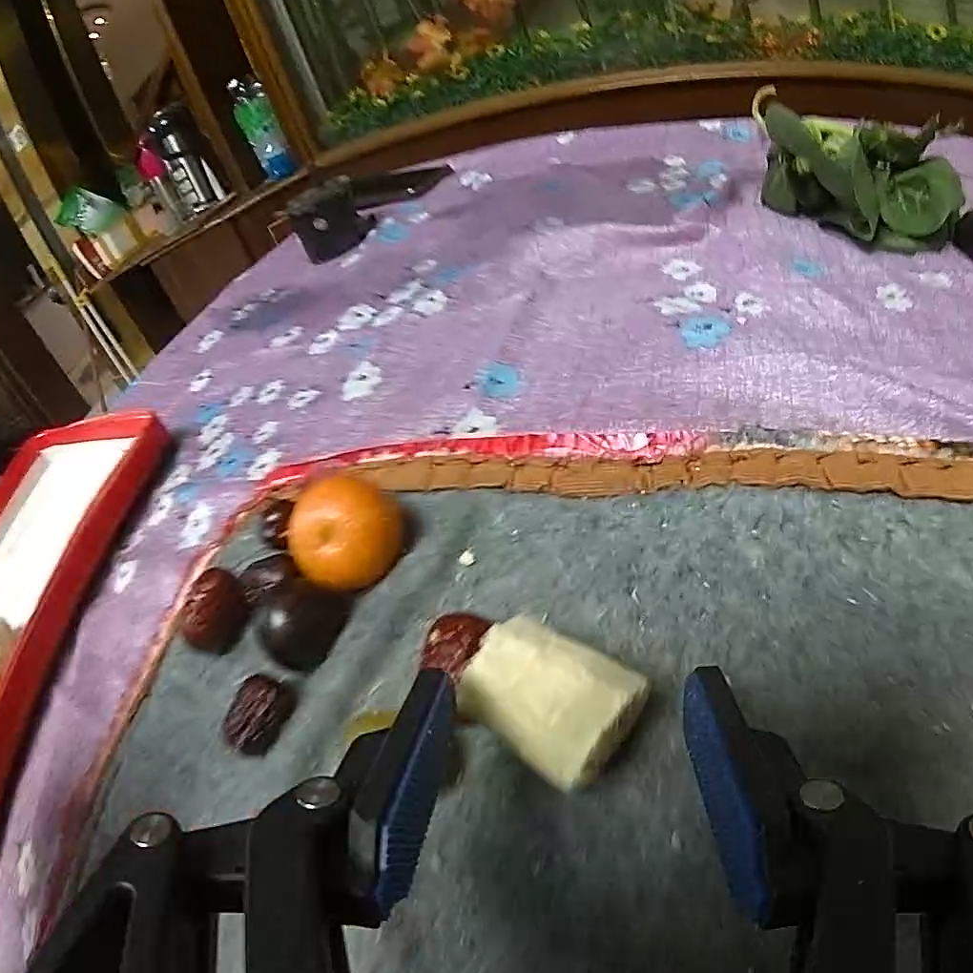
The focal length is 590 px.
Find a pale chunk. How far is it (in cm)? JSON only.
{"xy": [553, 714], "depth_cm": 11.6}
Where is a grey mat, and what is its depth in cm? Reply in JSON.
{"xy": [907, 671], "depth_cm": 12.4}
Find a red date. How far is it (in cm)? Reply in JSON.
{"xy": [458, 643], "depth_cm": 14.3}
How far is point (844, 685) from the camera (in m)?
0.13
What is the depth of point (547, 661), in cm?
12.4
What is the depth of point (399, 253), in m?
0.40
